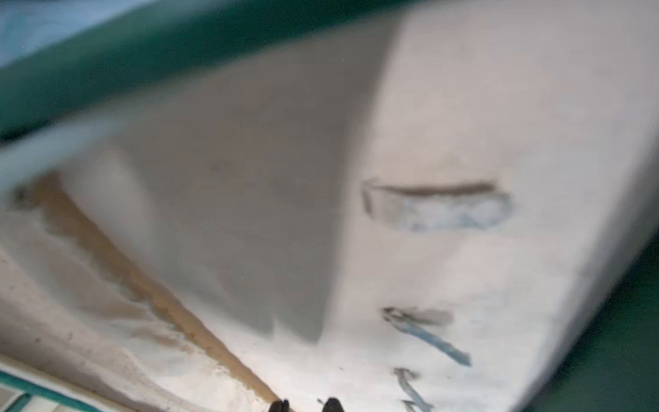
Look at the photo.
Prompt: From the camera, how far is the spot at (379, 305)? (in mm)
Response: 79 mm

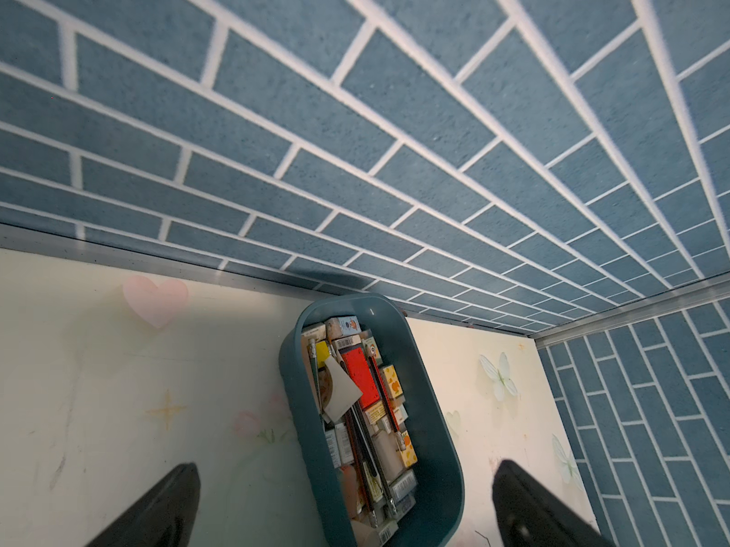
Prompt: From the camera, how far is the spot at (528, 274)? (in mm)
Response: 468 mm

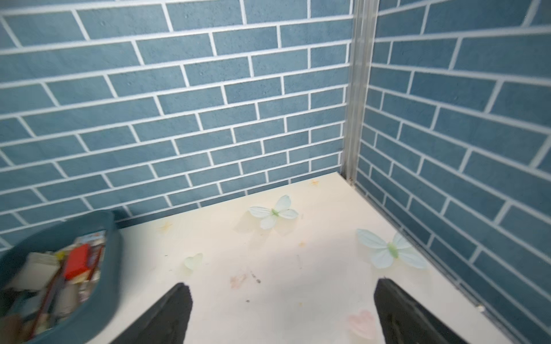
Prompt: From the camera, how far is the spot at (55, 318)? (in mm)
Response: 281 mm

